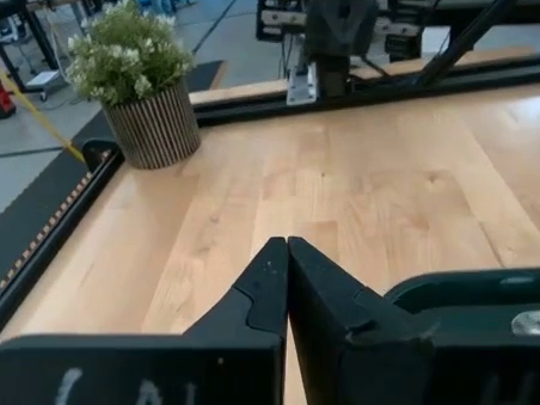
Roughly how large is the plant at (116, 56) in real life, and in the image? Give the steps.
Real size ≈ 16.3 cm
Opposite edges: (70, 80), (174, 28)
Apparent size = √((174 - 70)² + (80 - 28)²) = 116 px
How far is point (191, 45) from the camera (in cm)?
429.5
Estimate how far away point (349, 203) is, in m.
0.450
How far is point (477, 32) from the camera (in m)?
0.565
